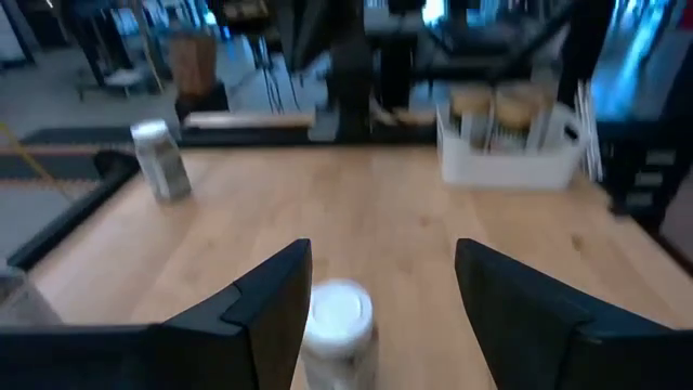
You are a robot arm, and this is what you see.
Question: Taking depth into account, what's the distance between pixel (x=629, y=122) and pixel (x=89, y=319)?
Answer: 32.3in

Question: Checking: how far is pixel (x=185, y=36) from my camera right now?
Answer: 89.4in

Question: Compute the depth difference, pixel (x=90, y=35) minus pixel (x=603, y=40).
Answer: 123.6in

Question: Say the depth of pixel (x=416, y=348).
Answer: 11.8in

